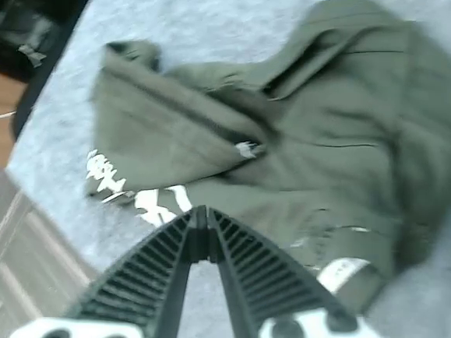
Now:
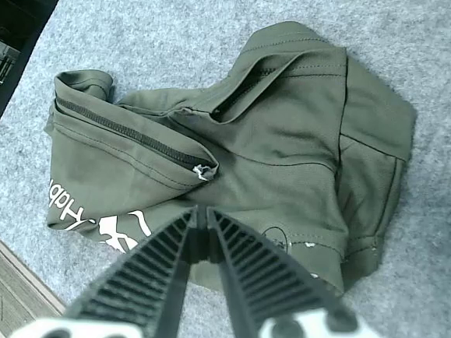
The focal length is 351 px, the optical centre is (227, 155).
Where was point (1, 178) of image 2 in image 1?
[43, 147]
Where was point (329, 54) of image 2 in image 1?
[393, 29]
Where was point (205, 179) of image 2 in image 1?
[249, 157]
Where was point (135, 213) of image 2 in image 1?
[174, 188]
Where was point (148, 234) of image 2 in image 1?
[189, 208]
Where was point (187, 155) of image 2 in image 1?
[232, 131]
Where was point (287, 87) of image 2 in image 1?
[346, 64]
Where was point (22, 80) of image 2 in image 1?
[67, 51]
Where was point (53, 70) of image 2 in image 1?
[99, 41]
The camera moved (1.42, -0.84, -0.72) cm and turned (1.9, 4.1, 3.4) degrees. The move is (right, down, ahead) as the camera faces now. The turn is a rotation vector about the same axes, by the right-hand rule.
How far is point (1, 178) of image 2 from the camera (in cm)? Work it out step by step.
Same point in image 1: (43, 147)
Lens distortion: small
Corrected for the turn = (43, 147) rotated by (-1.9, -4.1, -3.4) degrees = (10, 171)
Disparity in x = 10 − 1 = 9 px, too small to triangulate
Depth by eye ≈ 35.6 cm
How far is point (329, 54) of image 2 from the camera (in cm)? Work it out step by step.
Same point in image 1: (393, 29)
Lens distortion: small
Corrected for the turn = (393, 29) rotated by (-1.9, -4.1, -3.4) degrees = (355, 37)
Disparity in x = 355 − 329 = 26 px
Pixels from centre = 355 − 227 = 128 px
Depth = (focal length × move right − pixels from centre × move ahead) / disparity = (351 × 1.42 − 128 × (-0.72)) / 26 = (498.42 − (-92.16)) / 26 = 590.58 / 26 = 22.7 cm
